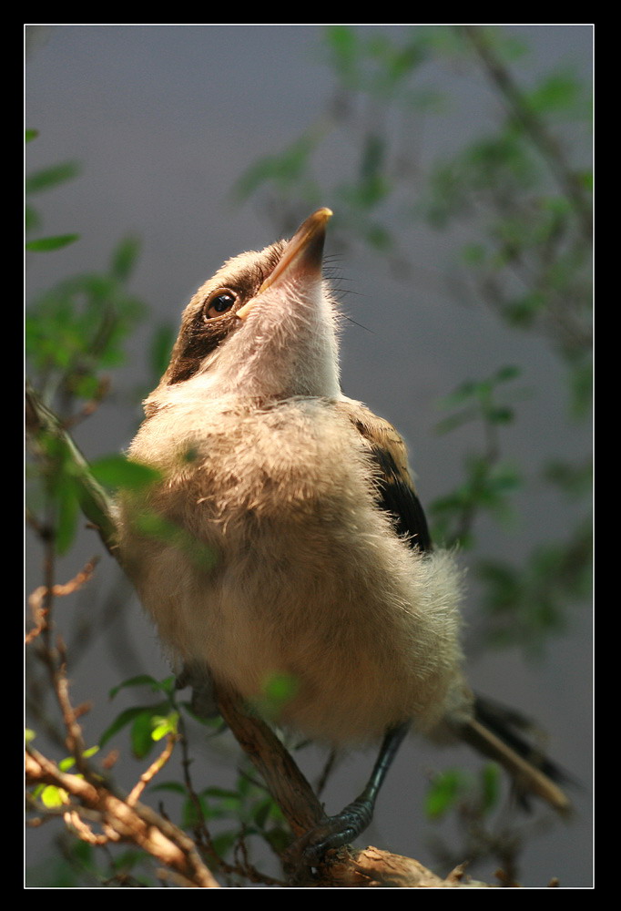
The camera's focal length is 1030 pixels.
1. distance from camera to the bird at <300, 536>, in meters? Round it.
0.17 m
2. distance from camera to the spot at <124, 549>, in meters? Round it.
0.18 m
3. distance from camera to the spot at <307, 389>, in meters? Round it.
0.18 m
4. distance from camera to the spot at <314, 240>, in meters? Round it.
0.18 m
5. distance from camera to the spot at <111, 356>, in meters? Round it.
0.19 m
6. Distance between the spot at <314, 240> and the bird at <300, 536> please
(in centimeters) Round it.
5 cm
